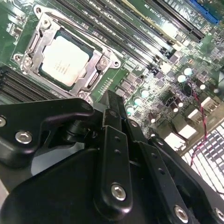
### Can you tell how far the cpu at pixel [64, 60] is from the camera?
19.4 cm

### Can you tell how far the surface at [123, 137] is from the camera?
9.7 cm

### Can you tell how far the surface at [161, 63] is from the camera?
18.9 cm

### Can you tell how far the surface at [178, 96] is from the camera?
22.2 cm

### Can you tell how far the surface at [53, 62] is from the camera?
19.5 cm

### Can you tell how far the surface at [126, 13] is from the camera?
17.9 cm

